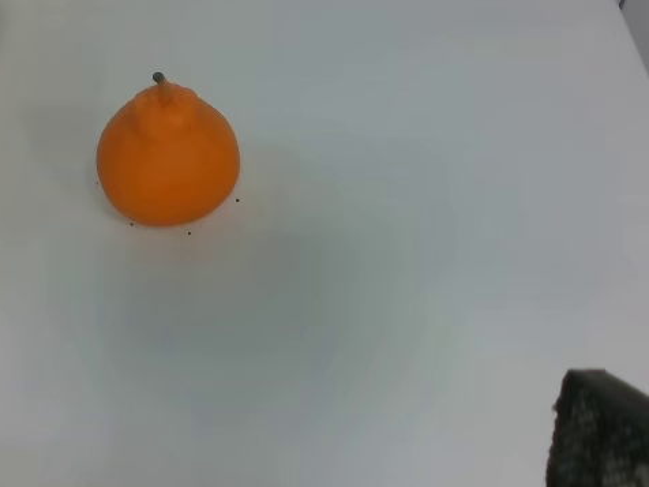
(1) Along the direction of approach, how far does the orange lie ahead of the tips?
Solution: ~13.1 in
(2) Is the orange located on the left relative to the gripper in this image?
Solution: Yes
